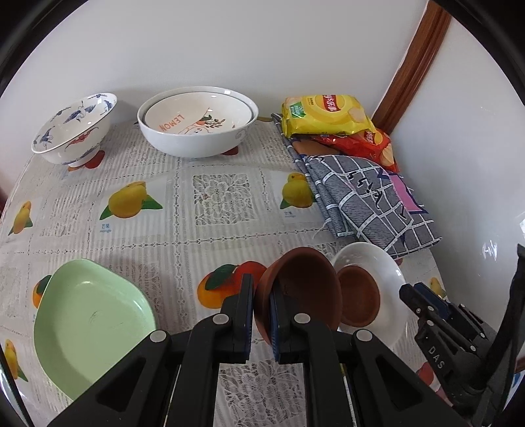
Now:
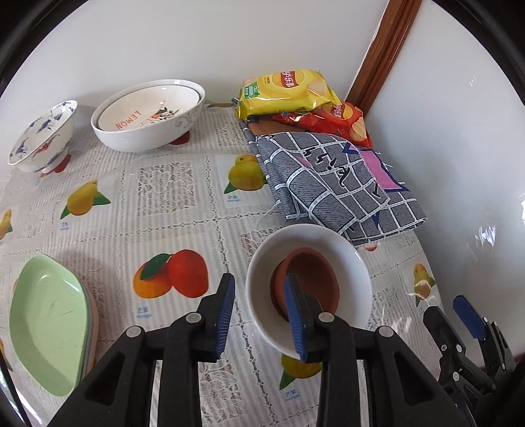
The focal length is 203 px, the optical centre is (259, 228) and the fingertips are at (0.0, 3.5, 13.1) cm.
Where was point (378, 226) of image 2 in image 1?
[404, 244]
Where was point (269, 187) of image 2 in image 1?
[318, 206]
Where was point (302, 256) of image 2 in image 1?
[351, 272]
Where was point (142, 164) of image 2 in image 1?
[196, 171]
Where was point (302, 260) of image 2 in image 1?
[350, 275]
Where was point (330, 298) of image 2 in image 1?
[369, 311]
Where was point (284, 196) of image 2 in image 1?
[335, 215]
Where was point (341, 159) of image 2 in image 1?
[376, 183]
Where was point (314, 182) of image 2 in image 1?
[363, 205]
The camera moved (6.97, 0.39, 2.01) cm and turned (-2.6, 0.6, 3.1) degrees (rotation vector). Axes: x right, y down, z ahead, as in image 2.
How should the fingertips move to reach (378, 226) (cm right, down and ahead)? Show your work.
Same point in image 1: (404, 244)
Lens distortion: too large to triangulate
Depth by eye: about 26.5 cm
Right of the camera: about 17.8 cm
Down from the camera: about -0.4 cm
From the fingertips = (right, down, depth) - fingertips = (17.8, -0.4, 26.5) - (0.0, 3.5, 13.1) = (17.8, -3.9, 13.4) cm
Between the fingers? no
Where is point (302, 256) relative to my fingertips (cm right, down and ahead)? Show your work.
Same point in image 1: (351, 272)
Lens distortion: too large to triangulate
Depth by eye: about 17.7 cm
Right of the camera: about 3.9 cm
Down from the camera: about 2.5 cm
From the fingertips = (right, down, depth) - fingertips = (3.9, 2.5, 17.7) - (0.0, 3.5, 13.1) = (3.9, -1.0, 4.6) cm
Between the fingers? no
